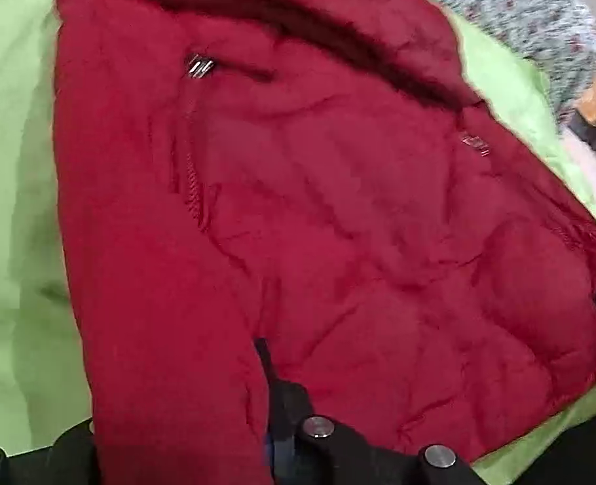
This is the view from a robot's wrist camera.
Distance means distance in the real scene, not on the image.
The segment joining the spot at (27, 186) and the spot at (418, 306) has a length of 228 millimeters.
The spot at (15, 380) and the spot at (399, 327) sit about 184 millimeters from each other.
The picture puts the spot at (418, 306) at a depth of 236 millimeters.
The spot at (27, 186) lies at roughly 167 millimeters from the camera.
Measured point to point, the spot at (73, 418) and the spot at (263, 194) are 140 millimeters apart.
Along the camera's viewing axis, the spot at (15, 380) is 127 millimeters out.
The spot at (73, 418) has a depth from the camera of 134 millimeters.
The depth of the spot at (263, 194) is 206 millimeters.
